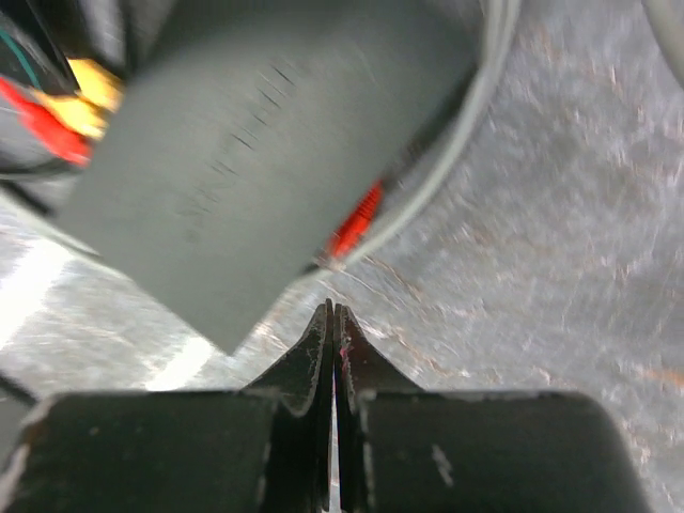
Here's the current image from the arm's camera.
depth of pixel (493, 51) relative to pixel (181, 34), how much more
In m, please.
Around 0.024 metres.
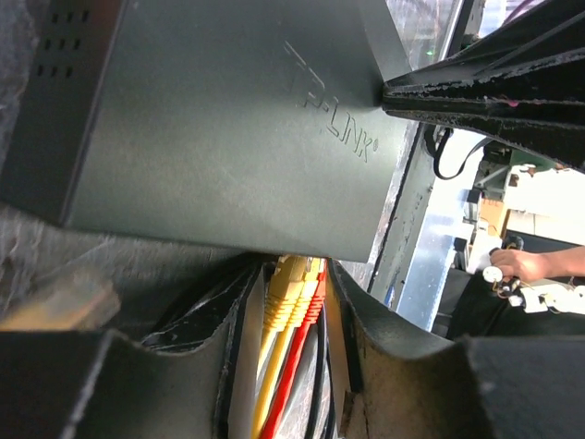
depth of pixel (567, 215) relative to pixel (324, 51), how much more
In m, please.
Around 3.570 metres.
